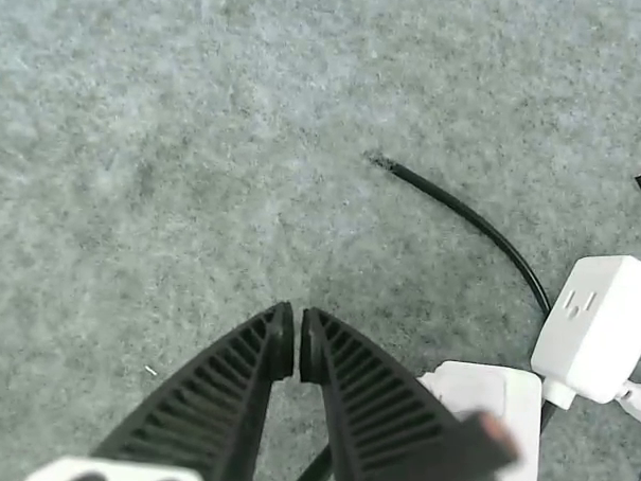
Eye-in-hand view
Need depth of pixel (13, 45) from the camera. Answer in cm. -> 17.4 centimeters
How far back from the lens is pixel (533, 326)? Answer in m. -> 0.186 meters
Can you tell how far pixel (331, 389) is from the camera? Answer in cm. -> 10.0 centimeters
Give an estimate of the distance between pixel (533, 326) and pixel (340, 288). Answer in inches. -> 3.0 inches
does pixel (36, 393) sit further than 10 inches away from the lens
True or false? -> False
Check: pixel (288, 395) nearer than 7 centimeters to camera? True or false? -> False
